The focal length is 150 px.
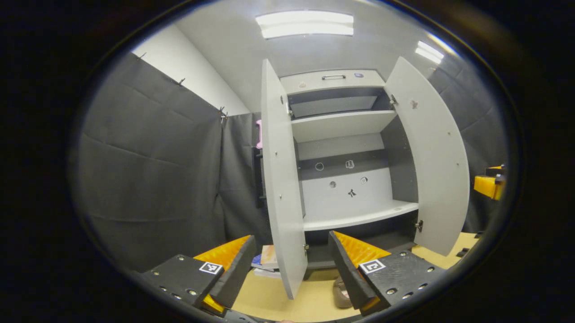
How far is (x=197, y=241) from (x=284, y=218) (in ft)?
2.748

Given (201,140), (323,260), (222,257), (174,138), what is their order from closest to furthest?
(222,257), (323,260), (174,138), (201,140)

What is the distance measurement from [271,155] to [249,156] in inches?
38.17

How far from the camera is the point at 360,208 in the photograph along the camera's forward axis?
2.171 feet

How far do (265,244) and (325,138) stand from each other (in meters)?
1.002

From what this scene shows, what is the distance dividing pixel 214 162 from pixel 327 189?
91.9cm

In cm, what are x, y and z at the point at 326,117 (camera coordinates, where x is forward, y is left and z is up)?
(57.0, -16.4, 22.4)

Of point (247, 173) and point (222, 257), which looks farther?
point (247, 173)

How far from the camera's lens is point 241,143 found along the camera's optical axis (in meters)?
1.234

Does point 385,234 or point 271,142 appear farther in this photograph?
point 385,234

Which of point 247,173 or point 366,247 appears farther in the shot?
point 247,173

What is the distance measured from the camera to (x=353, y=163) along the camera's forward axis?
73.6 cm

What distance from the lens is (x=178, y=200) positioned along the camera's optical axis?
0.661 meters

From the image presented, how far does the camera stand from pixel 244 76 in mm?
2222

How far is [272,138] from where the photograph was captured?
307mm

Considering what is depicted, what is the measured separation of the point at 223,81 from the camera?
81.68 inches

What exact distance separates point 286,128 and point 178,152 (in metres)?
0.760

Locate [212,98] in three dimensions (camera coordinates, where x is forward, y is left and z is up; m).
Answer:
(1.750, 1.161, 1.139)

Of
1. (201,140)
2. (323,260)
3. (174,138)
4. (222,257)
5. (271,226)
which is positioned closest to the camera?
(222,257)

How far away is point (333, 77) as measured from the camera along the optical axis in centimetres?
59.4

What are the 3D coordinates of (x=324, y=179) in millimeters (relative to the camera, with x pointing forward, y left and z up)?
(758, -194, -95)

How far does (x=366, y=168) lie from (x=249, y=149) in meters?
0.944

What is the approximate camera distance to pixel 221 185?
109.9 centimetres
